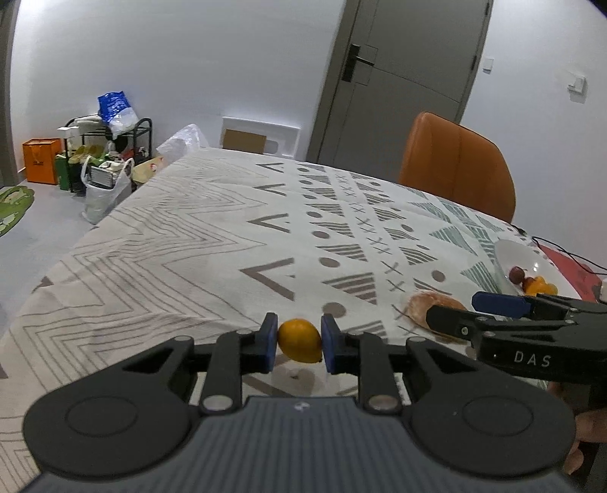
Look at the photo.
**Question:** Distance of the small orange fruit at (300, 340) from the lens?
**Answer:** 12.5 centimeters.

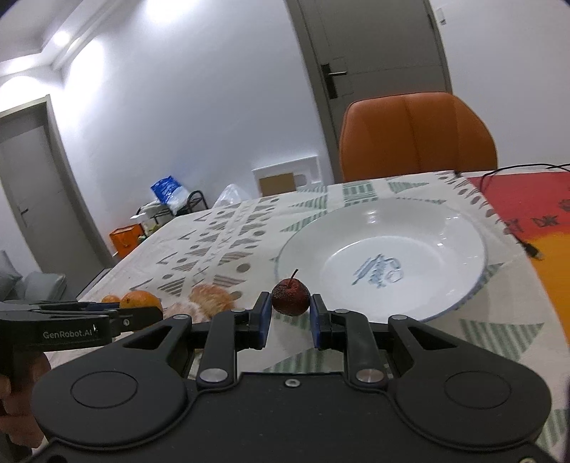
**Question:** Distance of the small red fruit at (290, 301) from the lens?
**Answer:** 13.1 centimeters.

